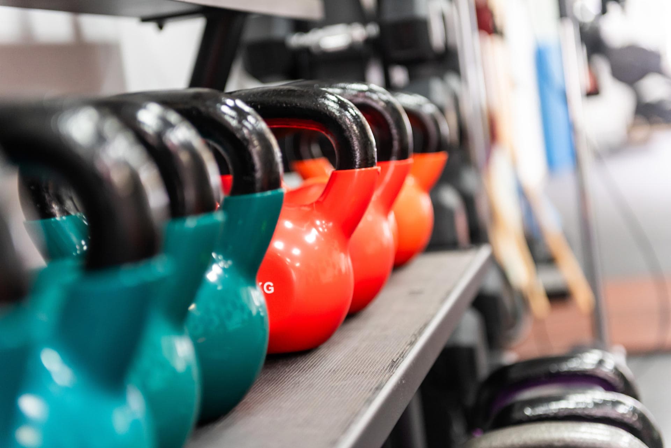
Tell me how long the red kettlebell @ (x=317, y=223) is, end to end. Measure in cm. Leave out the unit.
24.6

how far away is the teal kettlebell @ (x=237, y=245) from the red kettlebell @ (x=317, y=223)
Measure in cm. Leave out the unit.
16.0

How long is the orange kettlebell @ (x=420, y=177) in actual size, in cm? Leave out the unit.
21.1

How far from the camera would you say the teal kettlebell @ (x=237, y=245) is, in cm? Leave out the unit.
91.7

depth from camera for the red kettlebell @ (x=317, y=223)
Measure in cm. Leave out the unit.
106.3

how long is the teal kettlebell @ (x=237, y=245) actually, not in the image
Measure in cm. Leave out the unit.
25.4

